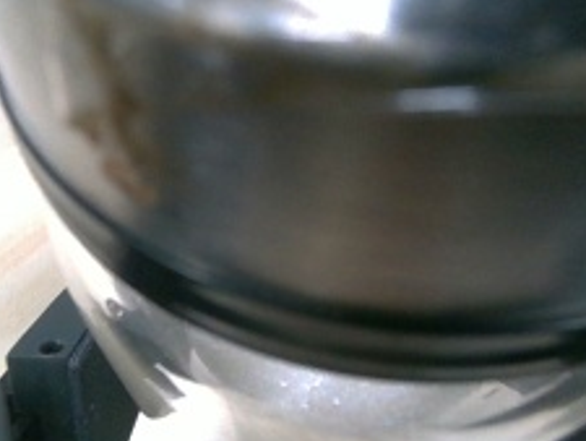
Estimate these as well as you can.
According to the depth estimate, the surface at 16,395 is 2.8 inches from the camera.
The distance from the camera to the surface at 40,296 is 5.2 inches.
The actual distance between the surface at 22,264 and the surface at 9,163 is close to 1.5 inches.
